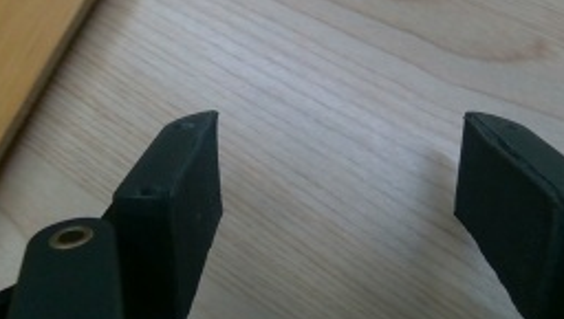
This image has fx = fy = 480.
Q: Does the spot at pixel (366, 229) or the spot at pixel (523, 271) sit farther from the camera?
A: spot at pixel (366, 229)
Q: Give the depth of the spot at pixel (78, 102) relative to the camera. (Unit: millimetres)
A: 132
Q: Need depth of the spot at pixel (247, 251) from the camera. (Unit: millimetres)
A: 119
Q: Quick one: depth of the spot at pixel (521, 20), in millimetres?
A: 122
